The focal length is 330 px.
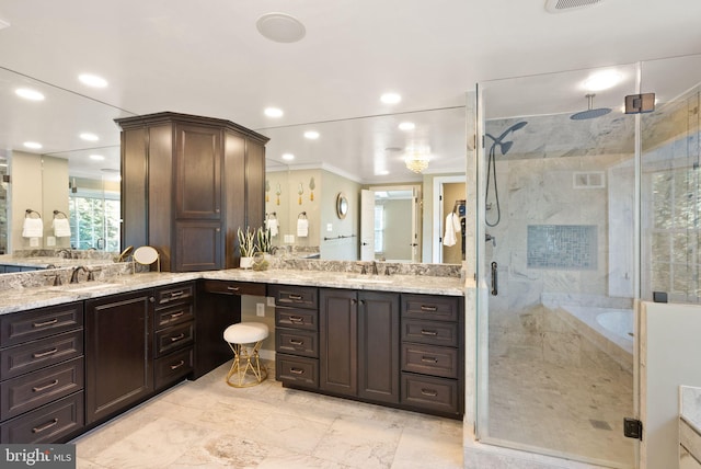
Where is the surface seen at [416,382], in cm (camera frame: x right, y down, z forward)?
(46, 102, 224)

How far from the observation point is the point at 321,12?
1.52 meters

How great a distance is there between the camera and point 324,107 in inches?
106

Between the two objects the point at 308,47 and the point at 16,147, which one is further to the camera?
the point at 16,147

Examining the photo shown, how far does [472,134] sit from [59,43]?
2.55 meters

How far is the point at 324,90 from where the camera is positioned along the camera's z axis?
2361 millimetres

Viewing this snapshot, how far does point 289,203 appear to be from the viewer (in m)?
3.39

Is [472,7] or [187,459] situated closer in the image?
[472,7]

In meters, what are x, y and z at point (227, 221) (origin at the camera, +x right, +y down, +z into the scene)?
(-1.17, -0.12, 3.09)

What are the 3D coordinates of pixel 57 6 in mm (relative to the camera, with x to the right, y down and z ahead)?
(-1345, -1048, 1492)

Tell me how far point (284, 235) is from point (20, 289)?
6.42 feet

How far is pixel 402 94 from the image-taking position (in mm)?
2418

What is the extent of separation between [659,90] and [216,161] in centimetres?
323

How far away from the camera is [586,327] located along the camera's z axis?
9.22ft

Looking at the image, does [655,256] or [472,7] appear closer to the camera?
[472,7]

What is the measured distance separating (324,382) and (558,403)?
66.2 inches

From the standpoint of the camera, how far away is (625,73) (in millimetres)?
1952

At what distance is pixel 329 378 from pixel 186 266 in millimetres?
1584

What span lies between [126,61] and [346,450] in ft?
8.80

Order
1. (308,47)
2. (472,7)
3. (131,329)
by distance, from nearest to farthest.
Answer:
(472,7) → (308,47) → (131,329)

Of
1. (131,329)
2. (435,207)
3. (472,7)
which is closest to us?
(472,7)

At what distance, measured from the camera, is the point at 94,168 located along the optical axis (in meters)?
2.78

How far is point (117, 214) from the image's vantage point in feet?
9.50
